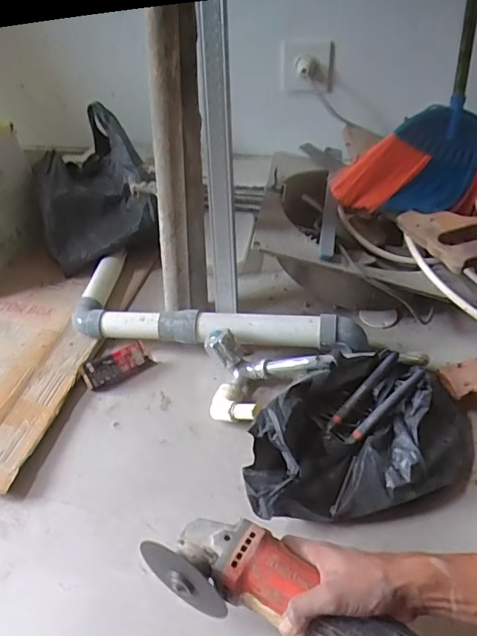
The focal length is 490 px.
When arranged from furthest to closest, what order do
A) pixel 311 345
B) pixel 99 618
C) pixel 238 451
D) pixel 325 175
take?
pixel 325 175 → pixel 311 345 → pixel 238 451 → pixel 99 618

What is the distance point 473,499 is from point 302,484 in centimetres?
22.1

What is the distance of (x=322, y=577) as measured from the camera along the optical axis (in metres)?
0.44

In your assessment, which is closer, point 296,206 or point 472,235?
point 472,235

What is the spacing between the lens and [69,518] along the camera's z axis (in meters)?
0.63

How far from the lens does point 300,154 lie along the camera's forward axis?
0.95 m

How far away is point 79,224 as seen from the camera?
3.071 feet

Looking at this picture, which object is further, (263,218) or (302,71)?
(302,71)

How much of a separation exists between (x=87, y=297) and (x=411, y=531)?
601mm

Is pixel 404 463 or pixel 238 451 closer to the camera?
pixel 404 463

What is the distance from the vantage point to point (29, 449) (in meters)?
0.69

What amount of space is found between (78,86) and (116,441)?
765 millimetres

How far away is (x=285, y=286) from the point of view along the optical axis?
2.989 ft

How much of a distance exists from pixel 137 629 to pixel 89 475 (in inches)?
8.00

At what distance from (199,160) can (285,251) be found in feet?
0.60

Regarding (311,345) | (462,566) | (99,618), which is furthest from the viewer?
(311,345)

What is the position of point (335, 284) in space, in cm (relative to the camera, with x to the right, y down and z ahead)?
(15.4, -5.3, 78.5)

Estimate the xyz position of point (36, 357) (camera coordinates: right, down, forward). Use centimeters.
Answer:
(-32.9, 6.4, 80.5)

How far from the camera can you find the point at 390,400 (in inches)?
24.30

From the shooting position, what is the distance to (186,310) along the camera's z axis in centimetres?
78.8

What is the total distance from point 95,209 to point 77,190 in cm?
5.4

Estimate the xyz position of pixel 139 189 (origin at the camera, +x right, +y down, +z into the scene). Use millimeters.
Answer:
(-147, -191, 731)

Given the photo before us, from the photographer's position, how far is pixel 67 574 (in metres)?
0.59
